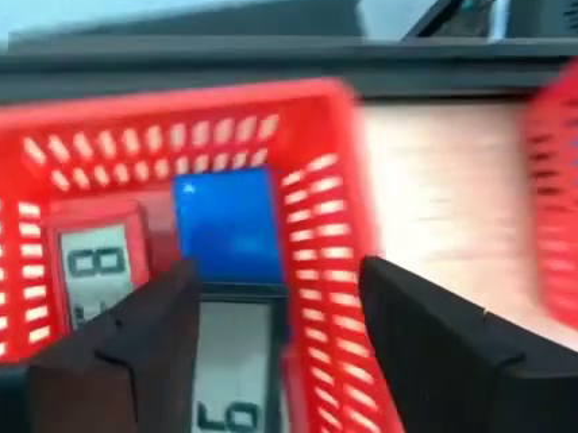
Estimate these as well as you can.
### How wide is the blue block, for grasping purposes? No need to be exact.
3 cm

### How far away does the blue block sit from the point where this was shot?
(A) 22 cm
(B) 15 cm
B

